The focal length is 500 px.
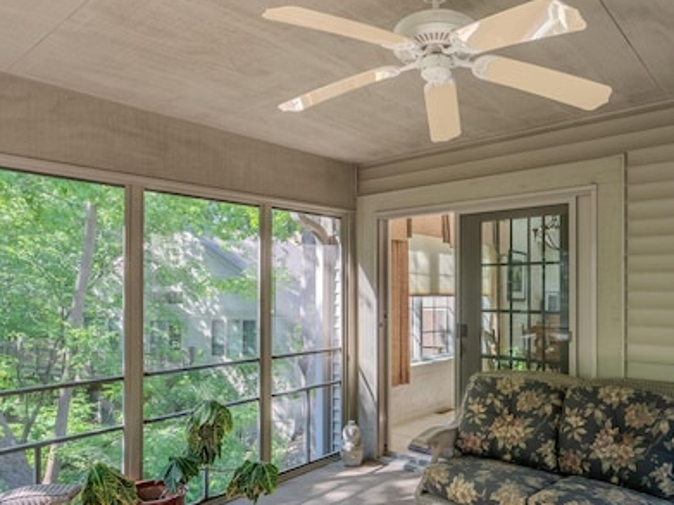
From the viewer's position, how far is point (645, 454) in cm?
238

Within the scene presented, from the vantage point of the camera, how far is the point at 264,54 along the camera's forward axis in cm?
258

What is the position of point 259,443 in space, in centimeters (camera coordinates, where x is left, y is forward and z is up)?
(59, 400, -152)

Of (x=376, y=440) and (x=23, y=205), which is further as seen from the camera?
(x=376, y=440)

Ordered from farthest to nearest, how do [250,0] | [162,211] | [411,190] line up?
[411,190] > [162,211] > [250,0]

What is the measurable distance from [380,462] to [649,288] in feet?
8.83

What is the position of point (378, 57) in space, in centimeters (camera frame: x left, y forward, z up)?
(-22, 249, 92)

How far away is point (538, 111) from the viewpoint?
3182 mm

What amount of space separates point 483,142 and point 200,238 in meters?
2.22

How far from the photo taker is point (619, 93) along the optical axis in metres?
2.83

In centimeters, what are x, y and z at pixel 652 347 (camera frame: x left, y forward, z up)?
(-198, 286, -59)

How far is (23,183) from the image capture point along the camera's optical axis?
10.3 ft

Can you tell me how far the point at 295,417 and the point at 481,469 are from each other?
1.97 meters

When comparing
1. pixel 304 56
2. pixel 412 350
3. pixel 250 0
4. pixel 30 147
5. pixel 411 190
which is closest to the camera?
pixel 250 0

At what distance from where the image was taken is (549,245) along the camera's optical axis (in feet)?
11.4

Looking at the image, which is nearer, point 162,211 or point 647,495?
point 647,495

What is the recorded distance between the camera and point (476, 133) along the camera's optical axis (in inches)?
145

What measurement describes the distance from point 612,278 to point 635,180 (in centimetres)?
64

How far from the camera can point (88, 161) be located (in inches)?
129

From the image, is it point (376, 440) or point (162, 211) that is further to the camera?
point (376, 440)

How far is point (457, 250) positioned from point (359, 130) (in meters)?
1.23

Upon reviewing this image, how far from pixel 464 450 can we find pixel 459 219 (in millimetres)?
1818

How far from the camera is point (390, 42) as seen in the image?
1.63 m
